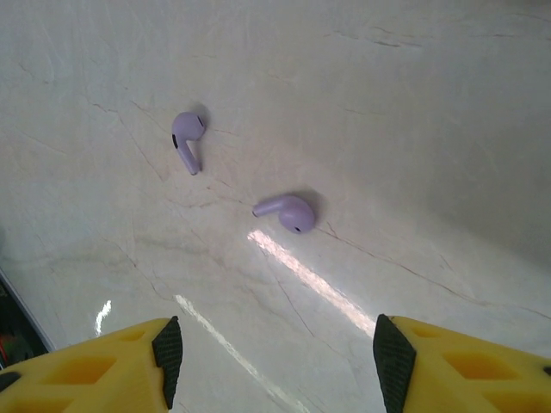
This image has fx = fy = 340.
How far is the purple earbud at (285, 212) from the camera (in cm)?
15.9
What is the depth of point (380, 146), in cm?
13.5
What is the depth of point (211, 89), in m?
0.178
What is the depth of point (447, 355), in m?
0.068
